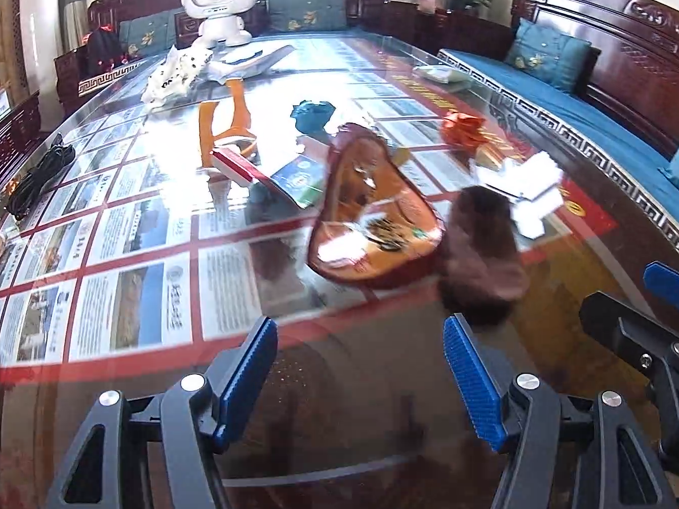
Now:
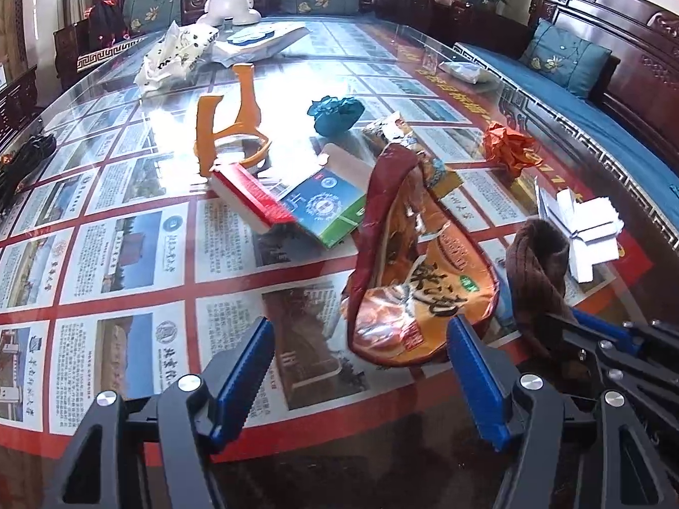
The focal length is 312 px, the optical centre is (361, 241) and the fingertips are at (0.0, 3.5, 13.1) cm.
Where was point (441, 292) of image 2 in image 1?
[392, 237]
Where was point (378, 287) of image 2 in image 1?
[332, 222]
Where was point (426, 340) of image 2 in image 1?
[374, 268]
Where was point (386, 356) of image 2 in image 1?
[339, 274]
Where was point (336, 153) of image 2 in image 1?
[311, 143]
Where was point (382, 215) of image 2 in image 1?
[333, 168]
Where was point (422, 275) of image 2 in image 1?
[378, 225]
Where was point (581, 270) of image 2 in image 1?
[528, 222]
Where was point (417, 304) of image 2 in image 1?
[370, 242]
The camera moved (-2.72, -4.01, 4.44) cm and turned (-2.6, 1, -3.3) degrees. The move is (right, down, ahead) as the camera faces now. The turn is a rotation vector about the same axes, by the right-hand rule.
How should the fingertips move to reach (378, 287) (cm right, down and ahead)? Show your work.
Same point in image 1: (332, 222)
Lens distortion: small
With the camera's turn undone = (332, 222) rotated by (2.6, -1, 3.3) degrees = (328, 206)
Disparity in y = 206 - 287 = -81 px
Pixels from centre = 206 - 241 = -35 px
Depth = (focal length * move down - pixels from centre * move ahead) / disparity = (312 * (-4.01) - (-35) * 4.44) / (-81) = (-1251.12 - (-155.4)) / (-81) = -1095.72 / (-81) = 13.5 cm
Right of the camera = (x - centre x) * depth / focal length = (378 - 361) * 13.5 / 312 = 0.7 cm
Down from the camera = (y - centre y) * depth / focal length = (287 - 241) * 13.5 / 312 = 2.0 cm
Offset = (right, down, depth) - fingertips = (0.7, 2.0, 13.5) - (0.0, 3.5, 13.1) = (0.7, -1.5, 0.4) cm
Between the fingers? maybe
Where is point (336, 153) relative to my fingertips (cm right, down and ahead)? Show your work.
Same point in image 1: (311, 143)
Lens distortion: too large to triangulate
Estimated depth ~ 22.5 cm
Right of the camera ~ -1.9 cm
Down from the camera ~ -6.6 cm
Offset = (right, down, depth) - fingertips = (-1.9, -6.6, 22.5) - (0.0, 3.5, 13.1) = (-1.9, -10.1, 9.4) cm
Between the fingers? no
